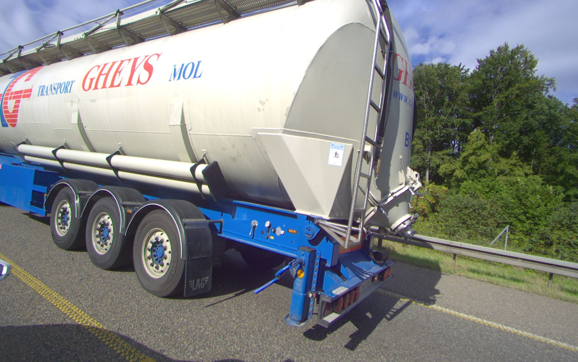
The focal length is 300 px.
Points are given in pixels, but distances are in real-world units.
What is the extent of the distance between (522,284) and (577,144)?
58653 mm

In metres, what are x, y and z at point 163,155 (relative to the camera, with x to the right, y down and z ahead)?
(-1.76, -0.44, 4.12)

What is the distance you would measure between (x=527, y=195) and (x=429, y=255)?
9.40 metres

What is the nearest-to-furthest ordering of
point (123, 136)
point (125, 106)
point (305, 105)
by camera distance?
point (305, 105), point (125, 106), point (123, 136)

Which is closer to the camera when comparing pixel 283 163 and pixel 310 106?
pixel 310 106

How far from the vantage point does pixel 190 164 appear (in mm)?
3985

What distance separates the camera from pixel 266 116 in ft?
9.56

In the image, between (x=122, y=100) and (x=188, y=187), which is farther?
(x=122, y=100)

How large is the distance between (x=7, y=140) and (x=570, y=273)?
13.5 m

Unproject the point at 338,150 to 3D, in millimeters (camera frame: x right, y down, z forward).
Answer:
(460, -346, 2808)

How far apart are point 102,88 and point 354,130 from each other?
12.8 feet

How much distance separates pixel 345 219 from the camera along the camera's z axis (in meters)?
2.92

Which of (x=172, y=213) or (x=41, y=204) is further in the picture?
(x=41, y=204)

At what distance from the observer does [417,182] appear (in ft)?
10.1

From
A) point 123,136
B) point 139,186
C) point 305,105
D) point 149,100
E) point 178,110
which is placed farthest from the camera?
point 139,186

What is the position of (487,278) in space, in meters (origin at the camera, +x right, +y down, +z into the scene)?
(4.97, 2.16, 7.48)

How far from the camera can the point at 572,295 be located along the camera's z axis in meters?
6.82

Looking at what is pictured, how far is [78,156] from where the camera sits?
5029 millimetres

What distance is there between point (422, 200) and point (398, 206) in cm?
34

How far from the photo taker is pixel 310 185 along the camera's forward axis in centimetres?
291

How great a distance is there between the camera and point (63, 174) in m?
6.36

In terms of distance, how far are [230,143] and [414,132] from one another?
1944mm

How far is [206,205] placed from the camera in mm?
4055
